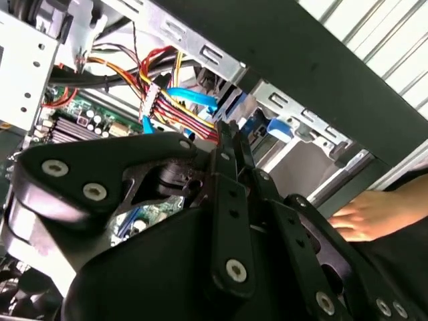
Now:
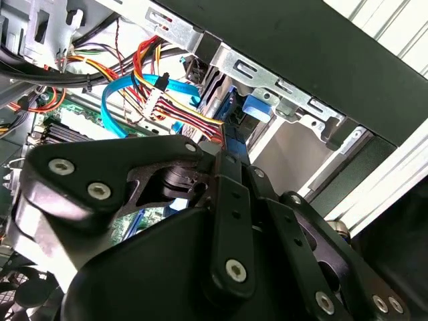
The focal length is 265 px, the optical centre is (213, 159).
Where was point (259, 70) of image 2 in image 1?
[289, 102]
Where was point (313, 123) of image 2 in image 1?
[325, 143]
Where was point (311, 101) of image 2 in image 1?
[328, 128]
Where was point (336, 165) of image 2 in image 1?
[340, 179]
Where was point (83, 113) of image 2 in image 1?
[91, 109]
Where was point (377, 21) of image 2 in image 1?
[373, 40]
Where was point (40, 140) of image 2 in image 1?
[47, 133]
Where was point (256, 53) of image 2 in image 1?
[291, 89]
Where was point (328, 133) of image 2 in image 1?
[337, 154]
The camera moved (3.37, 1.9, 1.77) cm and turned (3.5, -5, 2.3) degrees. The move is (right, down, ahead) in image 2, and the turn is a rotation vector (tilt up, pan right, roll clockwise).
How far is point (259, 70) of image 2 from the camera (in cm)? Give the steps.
Same point in image 1: (289, 102)
Lens distortion: small
With the camera's turn undone = (289, 102) rotated by (-3.5, 5, -2.3) degrees = (312, 114)
Shift in x = 312 - 259 = 53 px
Pixels from centre = 312 - 213 = 99 px
Depth = (focal length * move right - pixels from centre * move ahead) / shift = (265 * 3.37 - 99 * 1.77) / 53 = (893.05 - 175.23) / 53 = 717.82 / 53 = 13.5 cm
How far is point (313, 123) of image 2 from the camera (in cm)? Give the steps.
Same point in image 1: (325, 143)
Lens distortion: small
With the camera's turn undone = (325, 143) rotated by (-3.5, 5, -2.3) degrees = (353, 154)
Shift in x = 353 - 313 = 40 px
Pixels from centre = 353 - 213 = 140 px
Depth = (focal length * move right - pixels from centre * move ahead) / shift = (265 * 3.37 - 140 * 1.77) / 40 = (893.05 - 247.8) / 40 = 645.25 / 40 = 16.1 cm
